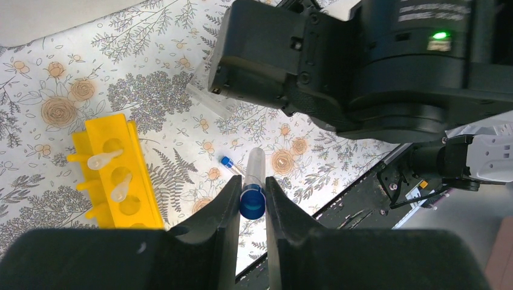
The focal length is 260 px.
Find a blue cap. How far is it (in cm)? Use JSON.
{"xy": [251, 209], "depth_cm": 12.5}
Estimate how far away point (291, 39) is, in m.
0.151
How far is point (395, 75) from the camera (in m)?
0.116
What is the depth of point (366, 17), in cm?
13.5
